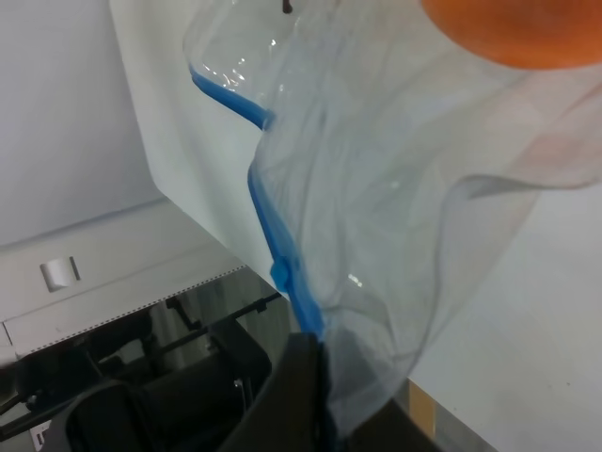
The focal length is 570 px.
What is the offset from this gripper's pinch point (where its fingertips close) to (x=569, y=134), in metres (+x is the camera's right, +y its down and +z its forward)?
(0.109, -0.069, 0.123)

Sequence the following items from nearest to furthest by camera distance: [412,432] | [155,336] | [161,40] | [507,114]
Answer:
[412,432] < [507,114] < [161,40] < [155,336]

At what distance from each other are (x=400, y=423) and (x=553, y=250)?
0.212m

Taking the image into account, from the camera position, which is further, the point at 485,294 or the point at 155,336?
the point at 155,336

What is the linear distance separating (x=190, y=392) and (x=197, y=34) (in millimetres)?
335

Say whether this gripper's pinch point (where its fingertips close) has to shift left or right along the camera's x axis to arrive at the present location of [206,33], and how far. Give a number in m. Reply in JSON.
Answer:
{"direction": "left", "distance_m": 0.085}

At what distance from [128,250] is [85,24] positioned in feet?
2.294

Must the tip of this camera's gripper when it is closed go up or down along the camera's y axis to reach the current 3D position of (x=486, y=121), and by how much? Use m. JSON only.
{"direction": "up", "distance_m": 0.080}

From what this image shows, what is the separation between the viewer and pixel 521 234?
0.917 ft

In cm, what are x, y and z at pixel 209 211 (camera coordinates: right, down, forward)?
(-10.5, -1.7, 64.2)

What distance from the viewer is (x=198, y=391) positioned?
1.846ft

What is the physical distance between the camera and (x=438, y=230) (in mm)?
325

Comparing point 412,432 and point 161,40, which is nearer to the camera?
point 412,432

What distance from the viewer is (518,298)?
29.4 cm

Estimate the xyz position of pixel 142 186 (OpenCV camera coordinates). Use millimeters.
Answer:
(-252, -63, 902)

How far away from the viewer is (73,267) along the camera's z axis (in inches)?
51.61

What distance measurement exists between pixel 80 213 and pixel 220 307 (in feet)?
6.635

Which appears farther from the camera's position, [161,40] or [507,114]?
[161,40]

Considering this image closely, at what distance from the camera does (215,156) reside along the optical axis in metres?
0.574

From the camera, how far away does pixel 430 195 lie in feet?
1.056

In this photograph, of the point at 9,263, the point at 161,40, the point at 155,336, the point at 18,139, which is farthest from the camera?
the point at 155,336

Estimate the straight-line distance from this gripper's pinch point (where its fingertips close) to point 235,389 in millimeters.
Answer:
474

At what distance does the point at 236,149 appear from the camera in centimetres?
52.5

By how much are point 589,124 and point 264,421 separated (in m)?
0.205

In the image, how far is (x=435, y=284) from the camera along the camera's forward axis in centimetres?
34.1

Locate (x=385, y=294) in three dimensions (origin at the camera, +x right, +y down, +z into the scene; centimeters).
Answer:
(5.2, 4.3, 36.6)

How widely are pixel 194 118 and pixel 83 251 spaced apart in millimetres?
827
